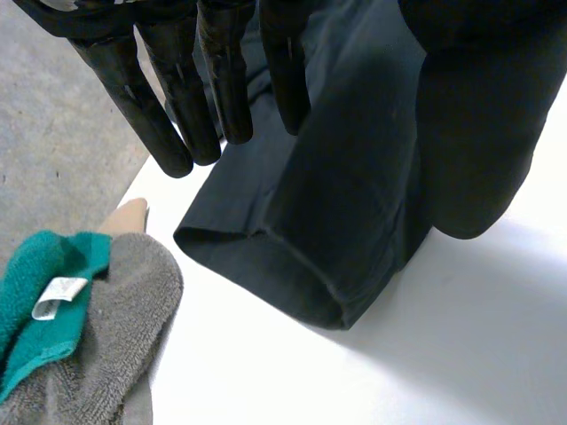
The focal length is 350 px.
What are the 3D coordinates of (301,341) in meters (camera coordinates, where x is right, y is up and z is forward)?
(0.009, -0.066, 0.178)

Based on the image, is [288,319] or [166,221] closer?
[288,319]

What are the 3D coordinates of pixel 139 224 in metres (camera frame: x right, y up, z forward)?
(-0.166, -0.013, 0.401)

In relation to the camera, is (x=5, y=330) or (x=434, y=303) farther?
(x=5, y=330)

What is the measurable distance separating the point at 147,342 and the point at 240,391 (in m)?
0.094

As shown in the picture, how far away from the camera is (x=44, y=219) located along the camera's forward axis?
1.763ft

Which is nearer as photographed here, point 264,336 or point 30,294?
point 264,336

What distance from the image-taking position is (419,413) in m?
0.129

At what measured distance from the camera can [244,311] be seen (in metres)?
0.217

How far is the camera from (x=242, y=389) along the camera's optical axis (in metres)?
0.186

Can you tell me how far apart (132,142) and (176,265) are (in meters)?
0.379

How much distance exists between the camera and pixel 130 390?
0.231m

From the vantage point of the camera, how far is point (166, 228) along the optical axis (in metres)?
0.360

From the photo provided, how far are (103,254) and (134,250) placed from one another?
60 millimetres

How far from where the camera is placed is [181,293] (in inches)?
10.65

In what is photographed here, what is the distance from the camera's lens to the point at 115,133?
0.576m

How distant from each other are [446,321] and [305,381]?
7.1 centimetres

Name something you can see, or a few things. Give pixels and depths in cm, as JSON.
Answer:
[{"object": "towel", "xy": [107, 337], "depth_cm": 24.7}]
